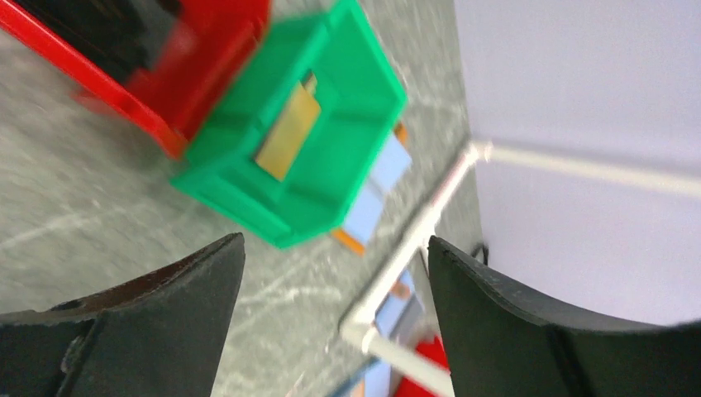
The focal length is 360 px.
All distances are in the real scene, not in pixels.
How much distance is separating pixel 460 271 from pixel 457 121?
54.5cm

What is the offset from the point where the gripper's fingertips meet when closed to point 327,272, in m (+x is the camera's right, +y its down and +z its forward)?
(-0.020, 0.069, 0.283)

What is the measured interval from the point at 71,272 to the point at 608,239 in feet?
2.520

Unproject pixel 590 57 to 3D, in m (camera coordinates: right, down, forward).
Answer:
(0.317, -0.188, 0.464)

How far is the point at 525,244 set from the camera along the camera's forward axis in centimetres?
77.4

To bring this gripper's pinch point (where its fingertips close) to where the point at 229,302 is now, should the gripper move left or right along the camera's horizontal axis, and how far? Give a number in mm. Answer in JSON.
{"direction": "left", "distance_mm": 38}

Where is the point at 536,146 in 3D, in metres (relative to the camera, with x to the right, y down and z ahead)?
(0.316, -0.091, 0.598)

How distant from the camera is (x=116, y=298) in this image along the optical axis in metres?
0.081

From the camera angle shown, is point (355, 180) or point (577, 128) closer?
point (355, 180)

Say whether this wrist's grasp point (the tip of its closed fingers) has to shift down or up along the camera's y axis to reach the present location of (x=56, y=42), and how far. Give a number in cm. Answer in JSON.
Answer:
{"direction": "up", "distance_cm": 8.4}

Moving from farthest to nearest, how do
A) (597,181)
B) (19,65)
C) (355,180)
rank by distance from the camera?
(597,181)
(355,180)
(19,65)

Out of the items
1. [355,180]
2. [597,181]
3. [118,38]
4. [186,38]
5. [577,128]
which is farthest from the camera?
[597,181]

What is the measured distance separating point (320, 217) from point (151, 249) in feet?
0.437

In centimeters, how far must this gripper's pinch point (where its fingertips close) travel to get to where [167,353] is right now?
7.6

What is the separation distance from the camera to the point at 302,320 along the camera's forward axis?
16.41 inches

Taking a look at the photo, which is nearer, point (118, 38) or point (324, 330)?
point (118, 38)

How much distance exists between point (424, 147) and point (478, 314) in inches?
18.53

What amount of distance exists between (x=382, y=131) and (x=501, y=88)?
13.45 inches

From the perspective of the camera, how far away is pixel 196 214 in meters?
0.289

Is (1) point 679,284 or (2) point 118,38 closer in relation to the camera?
(2) point 118,38

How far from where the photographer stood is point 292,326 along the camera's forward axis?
1.332 ft

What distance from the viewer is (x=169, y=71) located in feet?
0.807

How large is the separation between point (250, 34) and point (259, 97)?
0.155 feet

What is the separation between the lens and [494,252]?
858mm

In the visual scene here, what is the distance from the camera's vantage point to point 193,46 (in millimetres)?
253

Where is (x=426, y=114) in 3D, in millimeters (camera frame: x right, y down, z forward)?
(114, -127, 527)

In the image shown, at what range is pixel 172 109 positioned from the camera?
0.737 feet
